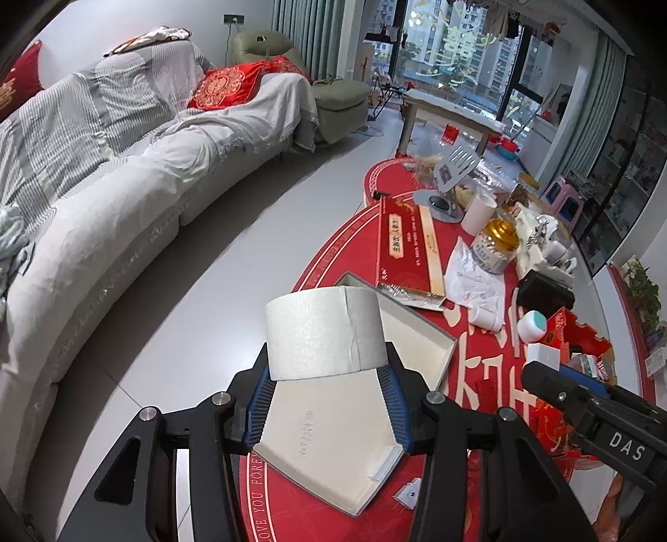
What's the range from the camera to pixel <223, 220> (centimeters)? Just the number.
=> 112.2
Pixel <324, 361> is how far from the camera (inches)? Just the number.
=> 3.0
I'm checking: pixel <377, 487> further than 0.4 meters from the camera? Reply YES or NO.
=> NO.
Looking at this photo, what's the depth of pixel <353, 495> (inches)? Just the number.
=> 8.6
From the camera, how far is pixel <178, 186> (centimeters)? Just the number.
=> 71.4
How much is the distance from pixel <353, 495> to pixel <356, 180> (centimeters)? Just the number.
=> 155.9
